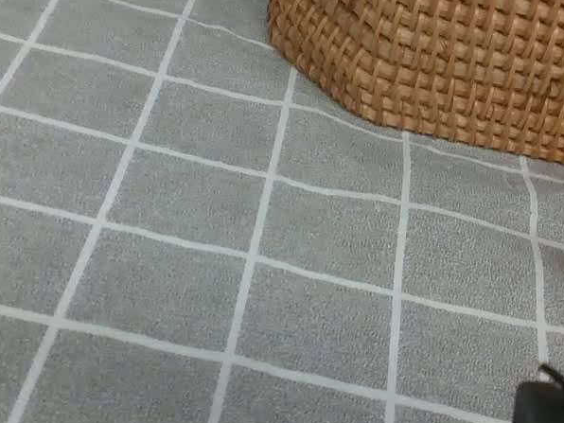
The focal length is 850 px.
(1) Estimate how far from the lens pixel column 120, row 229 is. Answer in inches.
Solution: 10.4 inches
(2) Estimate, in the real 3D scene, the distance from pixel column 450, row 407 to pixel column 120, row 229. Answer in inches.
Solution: 4.4 inches
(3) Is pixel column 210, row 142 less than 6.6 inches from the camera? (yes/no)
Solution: No
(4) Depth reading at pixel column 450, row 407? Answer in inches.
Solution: 9.6 inches
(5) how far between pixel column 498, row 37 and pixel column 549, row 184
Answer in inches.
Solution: 2.6 inches
